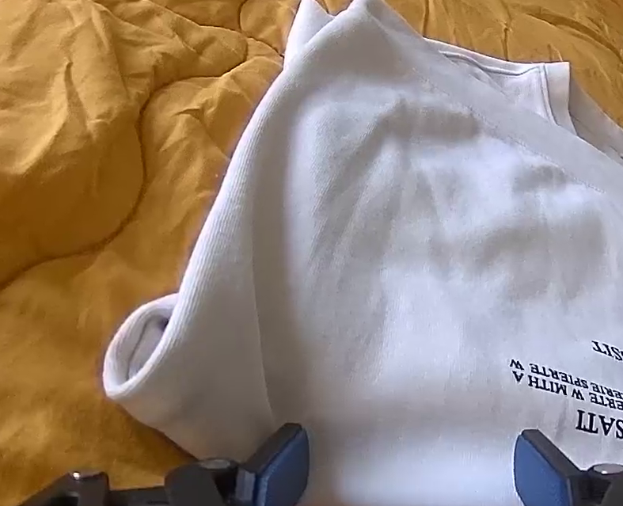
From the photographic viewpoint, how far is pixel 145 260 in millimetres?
172

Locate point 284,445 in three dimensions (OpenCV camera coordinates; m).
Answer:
(-0.006, 0.040, 0.119)

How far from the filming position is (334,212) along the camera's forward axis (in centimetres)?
19.8

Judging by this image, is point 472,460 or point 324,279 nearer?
point 472,460

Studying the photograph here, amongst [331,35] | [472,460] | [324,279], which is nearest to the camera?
[472,460]

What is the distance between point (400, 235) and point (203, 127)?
84mm

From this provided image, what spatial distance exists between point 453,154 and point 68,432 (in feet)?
0.680

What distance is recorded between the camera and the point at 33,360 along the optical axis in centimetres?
12.6

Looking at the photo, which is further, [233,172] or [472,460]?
[233,172]

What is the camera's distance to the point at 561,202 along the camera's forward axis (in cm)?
27.6

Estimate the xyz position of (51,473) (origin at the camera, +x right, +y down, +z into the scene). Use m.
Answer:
(-0.056, 0.044, 0.109)

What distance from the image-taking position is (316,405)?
0.488ft

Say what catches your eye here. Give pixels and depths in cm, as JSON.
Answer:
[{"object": "white T-shirt", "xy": [461, 289], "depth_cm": 19.9}, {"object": "yellow quilt", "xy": [2, 99], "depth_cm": 17.4}]

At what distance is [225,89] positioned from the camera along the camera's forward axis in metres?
0.238

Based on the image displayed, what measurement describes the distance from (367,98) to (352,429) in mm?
158

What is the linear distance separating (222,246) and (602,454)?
5.31 inches

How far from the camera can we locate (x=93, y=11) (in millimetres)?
228

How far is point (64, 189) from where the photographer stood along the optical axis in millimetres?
161
